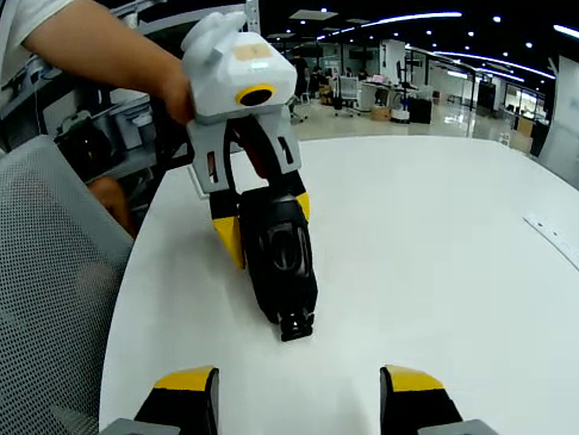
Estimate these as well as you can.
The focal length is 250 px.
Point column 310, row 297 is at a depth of 168mm.
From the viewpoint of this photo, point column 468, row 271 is 209mm away.
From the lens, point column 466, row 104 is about 4336mm away.
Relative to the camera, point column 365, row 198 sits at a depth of 339mm.
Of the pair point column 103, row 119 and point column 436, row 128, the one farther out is point column 436, row 128.
